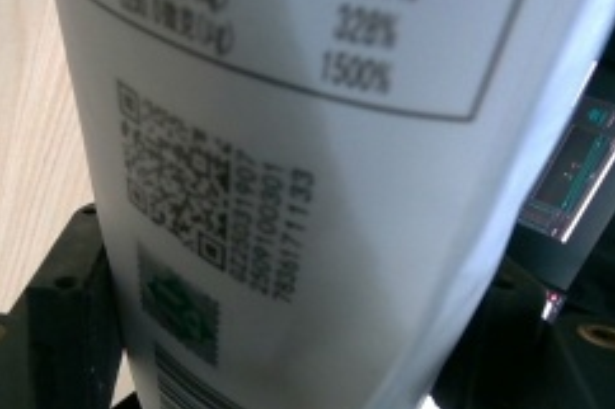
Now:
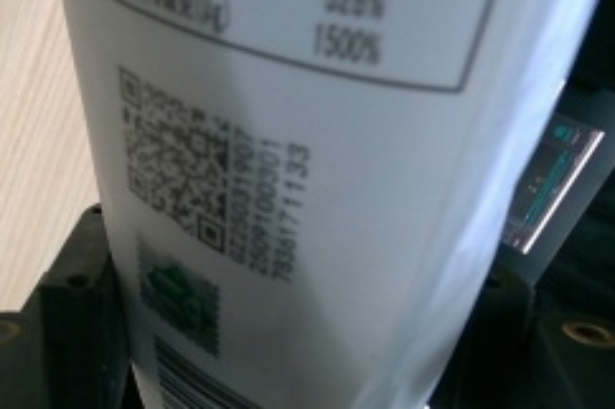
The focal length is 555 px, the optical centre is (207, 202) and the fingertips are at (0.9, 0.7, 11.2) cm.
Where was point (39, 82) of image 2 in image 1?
[65, 94]
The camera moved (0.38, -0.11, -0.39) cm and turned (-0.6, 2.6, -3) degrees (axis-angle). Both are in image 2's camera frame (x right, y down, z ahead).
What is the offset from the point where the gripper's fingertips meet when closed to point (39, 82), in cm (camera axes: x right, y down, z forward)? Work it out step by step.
In image 1: (65, 94)
Lens distortion: small
With the camera's turn undone = (65, 94) rotated by (0.6, -2.6, 3) degrees = (44, 78)
Shift in x = 44 - 39 = 5 px, too small to triangulate
Depth by eye ≈ 25.5 cm
Right of the camera = (x - centre x) × depth / focal length = (39 - 207) × 25.5 / 555 = -7.7 cm
Down from the camera = (y - centre y) × depth / focal length = (82 - 202) × 25.5 / 555 = -5.5 cm
Offset = (right, down, depth) - fingertips = (-7.7, -5.5, 25.5) - (0.9, 0.7, 11.2) = (-8.6, -6.2, 14.3) cm
Is that point where the fingertips would close? no
